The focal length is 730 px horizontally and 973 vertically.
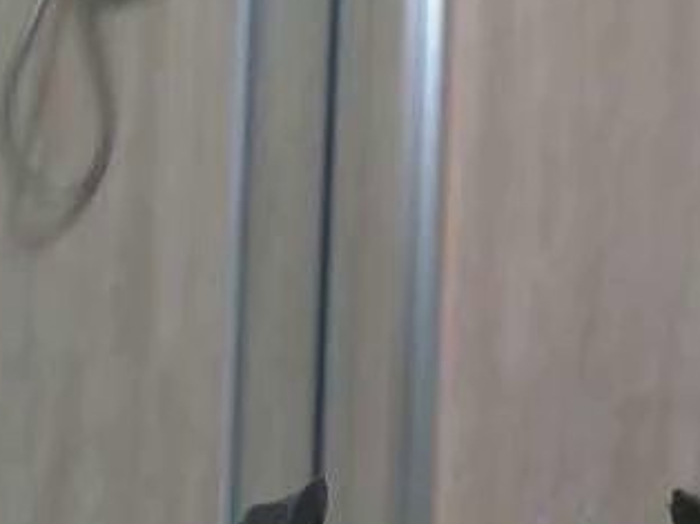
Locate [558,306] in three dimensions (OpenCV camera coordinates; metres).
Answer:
(0.226, 0.037, 0.767)

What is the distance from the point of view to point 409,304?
2.547 ft

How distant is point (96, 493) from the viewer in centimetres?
87.9

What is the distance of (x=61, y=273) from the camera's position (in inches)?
35.96

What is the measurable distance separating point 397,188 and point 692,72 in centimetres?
34.7

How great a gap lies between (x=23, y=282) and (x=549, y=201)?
62.1 cm

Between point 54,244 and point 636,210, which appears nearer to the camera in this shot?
point 636,210

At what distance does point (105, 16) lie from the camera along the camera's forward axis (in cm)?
93.1

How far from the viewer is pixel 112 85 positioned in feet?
3.020

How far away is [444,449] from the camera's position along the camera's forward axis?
2.548ft

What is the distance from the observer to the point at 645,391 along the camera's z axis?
734mm

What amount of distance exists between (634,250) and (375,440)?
0.320 metres

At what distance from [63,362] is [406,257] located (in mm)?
420

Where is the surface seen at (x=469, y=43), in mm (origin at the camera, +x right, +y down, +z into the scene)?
(137, -190, 830)

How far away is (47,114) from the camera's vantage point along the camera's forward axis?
93.6 cm

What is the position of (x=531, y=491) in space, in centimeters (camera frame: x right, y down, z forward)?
(19.2, 18.5, 74.9)

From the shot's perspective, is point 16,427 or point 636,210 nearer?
point 636,210

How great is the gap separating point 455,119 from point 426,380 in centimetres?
22.6

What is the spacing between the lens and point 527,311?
77.5 cm

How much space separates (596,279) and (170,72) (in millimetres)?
531
